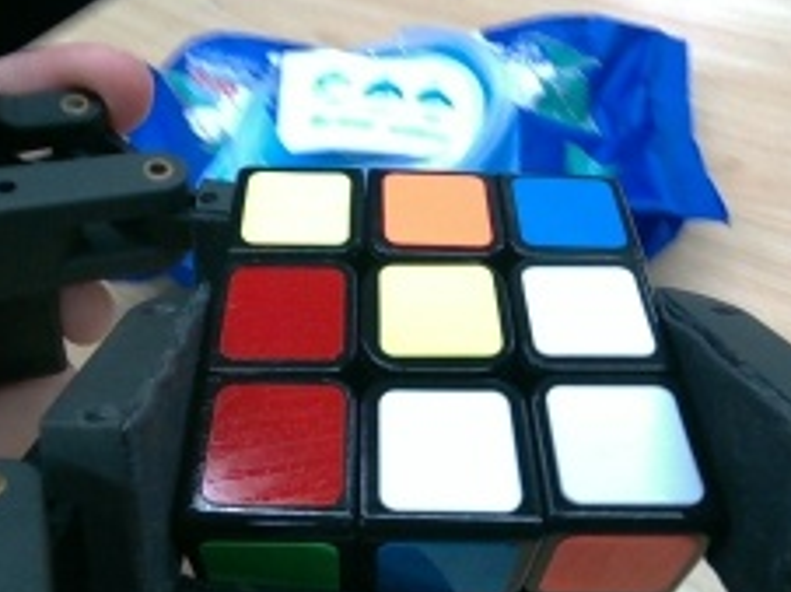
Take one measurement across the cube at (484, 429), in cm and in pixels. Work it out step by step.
Physical size ≈ 5.4 cm
Edge pixels: (194, 418), (690, 438)
Size in pixels = √((690 - 194)² + (438 - 418)²) = 496 px
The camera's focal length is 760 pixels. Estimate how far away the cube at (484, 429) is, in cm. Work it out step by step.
Depth = focal length × physical size / size in pixels = 760 × 5.4 / 496 = 8.3 cm
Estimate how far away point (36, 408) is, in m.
0.148
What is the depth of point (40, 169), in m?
0.121
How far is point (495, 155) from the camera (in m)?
0.245
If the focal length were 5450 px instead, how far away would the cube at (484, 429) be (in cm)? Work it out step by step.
Depth = focal length × physical size / size in pixels = 5450 × 5.4 / 496 = 59.3 cm
